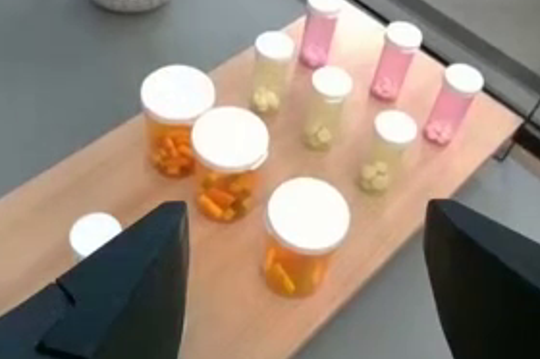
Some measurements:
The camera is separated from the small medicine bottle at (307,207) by 34.0 cm.
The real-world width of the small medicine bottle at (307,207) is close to 4.0 cm.
